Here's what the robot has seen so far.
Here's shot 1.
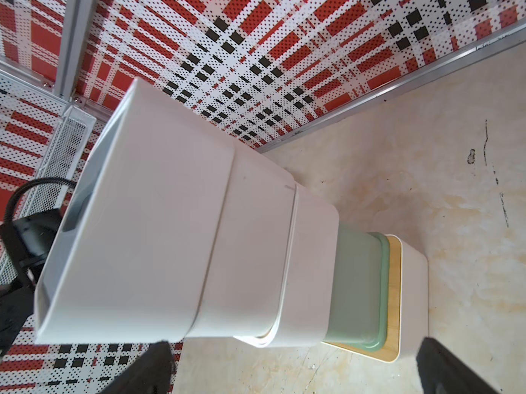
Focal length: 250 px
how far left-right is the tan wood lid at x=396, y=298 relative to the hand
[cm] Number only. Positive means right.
+11.4
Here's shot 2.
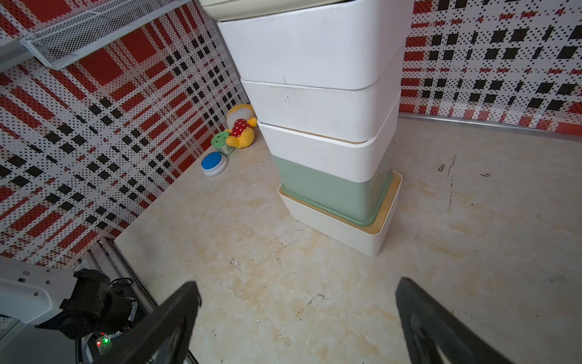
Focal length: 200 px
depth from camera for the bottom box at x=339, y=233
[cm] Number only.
38.5
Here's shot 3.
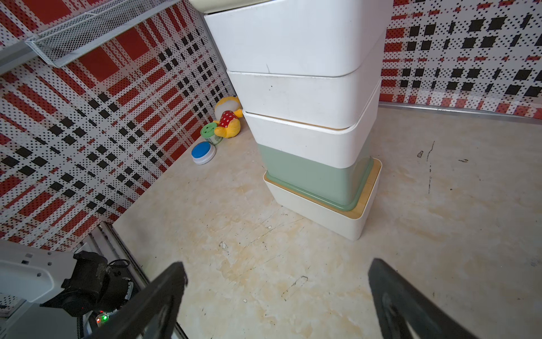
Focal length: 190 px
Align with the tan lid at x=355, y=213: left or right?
right
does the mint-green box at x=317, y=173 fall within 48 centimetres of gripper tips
yes
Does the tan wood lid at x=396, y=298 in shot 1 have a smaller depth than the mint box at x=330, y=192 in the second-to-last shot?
yes
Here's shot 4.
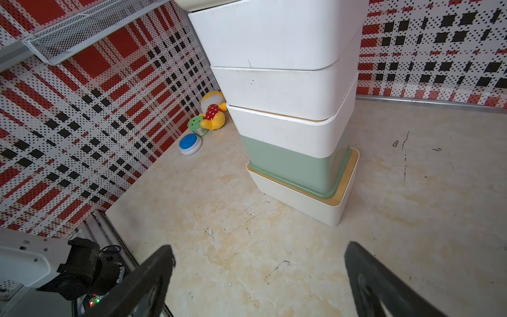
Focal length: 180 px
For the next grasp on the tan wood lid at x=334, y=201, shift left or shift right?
right
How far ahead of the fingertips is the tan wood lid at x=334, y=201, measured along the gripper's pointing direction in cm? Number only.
18.2
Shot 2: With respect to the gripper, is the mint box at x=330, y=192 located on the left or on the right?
right
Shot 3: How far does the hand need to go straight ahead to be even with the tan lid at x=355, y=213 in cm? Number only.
18.7
